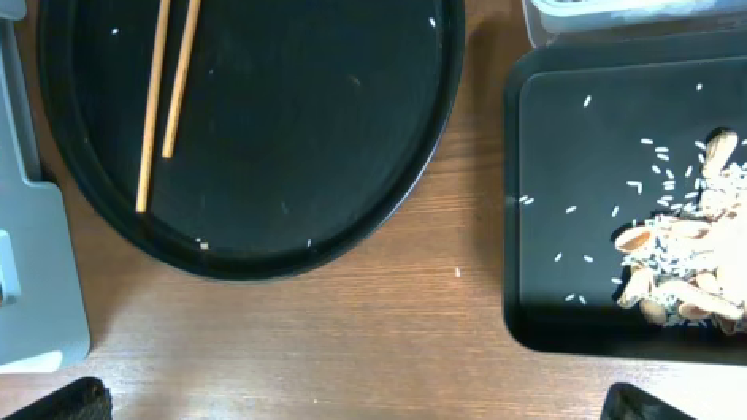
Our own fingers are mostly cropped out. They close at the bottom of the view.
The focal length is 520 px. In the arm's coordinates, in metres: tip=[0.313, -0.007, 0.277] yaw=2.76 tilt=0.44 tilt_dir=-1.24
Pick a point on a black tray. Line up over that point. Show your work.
Black tray: at (327, 56)
Spot straight below the gripper: (474, 230)
Offset right in the picture ≈ -0.110 m
Offset up in the picture ≈ 0.128 m
Picture right, in the arm's axes = (cos(yaw), sin(yaw)) = (cos(2.76), sin(2.76)) = (-0.928, 0.372)
Picture up, in the arm's axes = (-sin(yaw), cos(yaw)) = (-0.372, -0.928)
Move = offset right * picture right + offset up * picture up = -0.110 * (-0.928, 0.372) + 0.128 * (-0.372, -0.928) = (0.054, -0.160) m
New position = tip + move = (0.313, -0.007) + (0.054, -0.160) = (0.367, -0.167) m
Length of the move = sqrt(0.054^2 + (-0.160)^2) = 0.169 m
Lined up already (within 0.02 m)? 0.169 >= 0.02, so no
